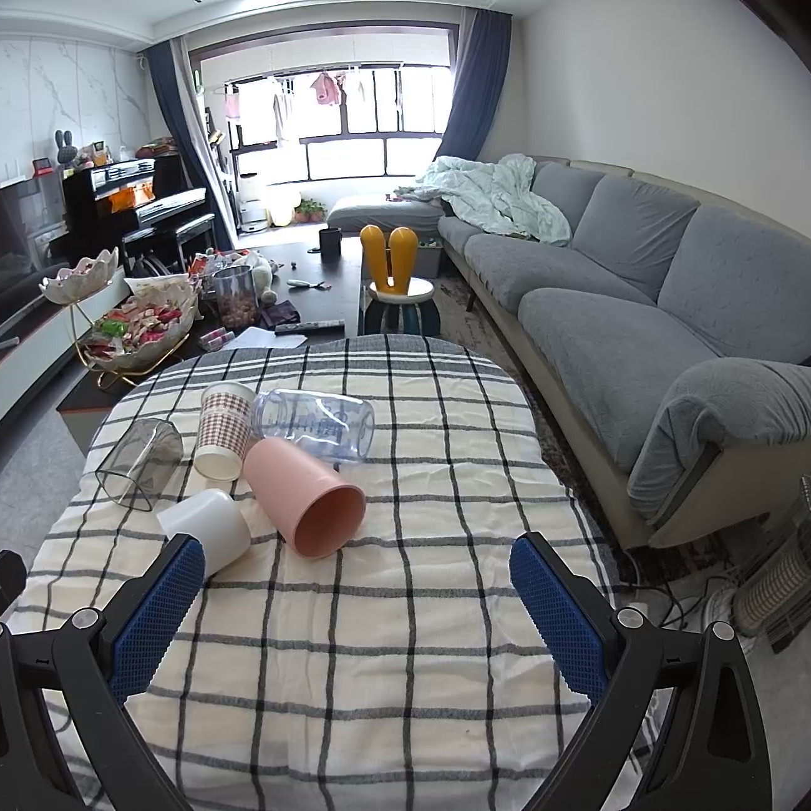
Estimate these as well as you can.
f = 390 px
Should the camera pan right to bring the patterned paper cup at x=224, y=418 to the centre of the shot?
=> no
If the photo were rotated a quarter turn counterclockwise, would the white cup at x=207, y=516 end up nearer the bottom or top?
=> bottom
